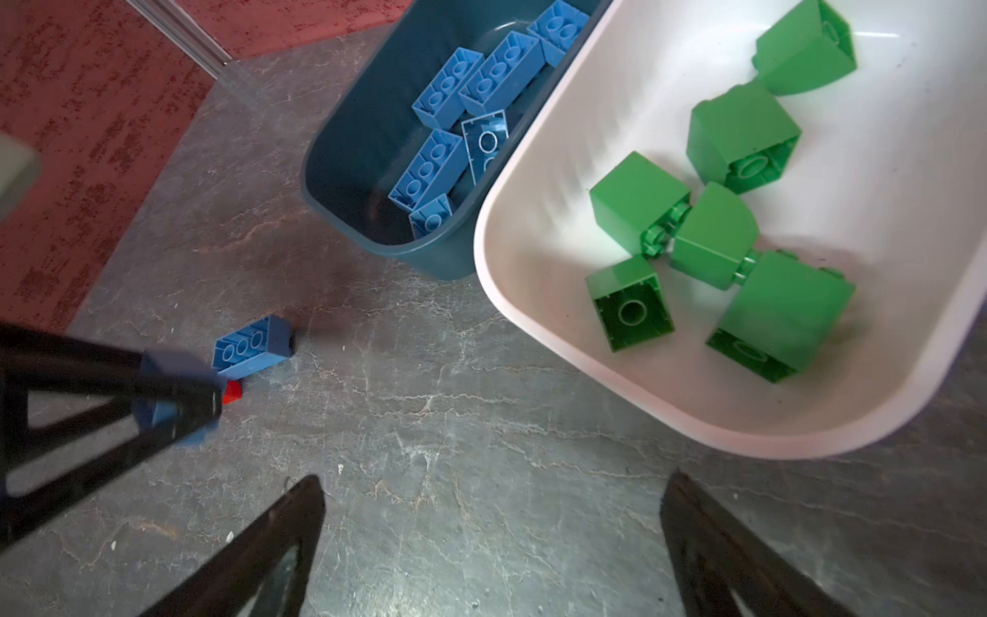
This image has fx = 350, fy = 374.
Q1. If only the right half of the picture were blacked out, would the white tub at (875, 206) be mostly blacked out too?
A1. Yes.

Q2. Were the green lego at (745, 133) exchanged with an item placed at the very middle of the picture, in which direction, right or left, would the item be carried?
A2. Right.

